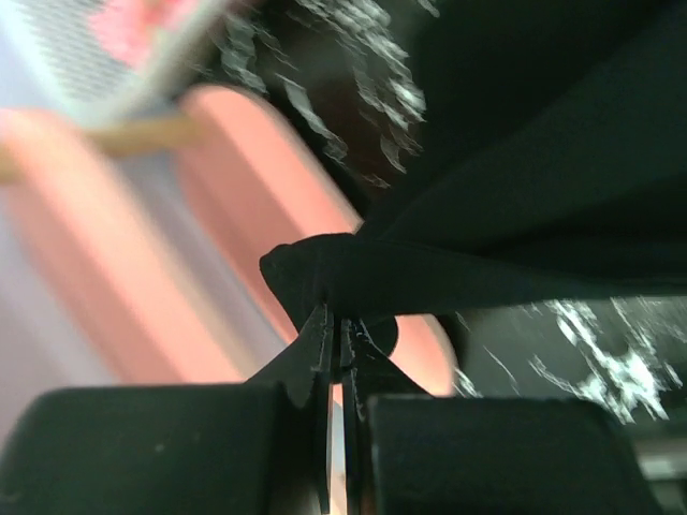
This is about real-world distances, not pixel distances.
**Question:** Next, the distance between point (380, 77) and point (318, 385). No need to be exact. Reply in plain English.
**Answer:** approx 12 inches

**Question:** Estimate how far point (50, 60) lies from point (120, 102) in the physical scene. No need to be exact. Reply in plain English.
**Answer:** The distance is about 5 inches.

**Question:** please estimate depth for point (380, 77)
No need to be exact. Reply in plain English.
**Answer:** 13 inches, roughly.

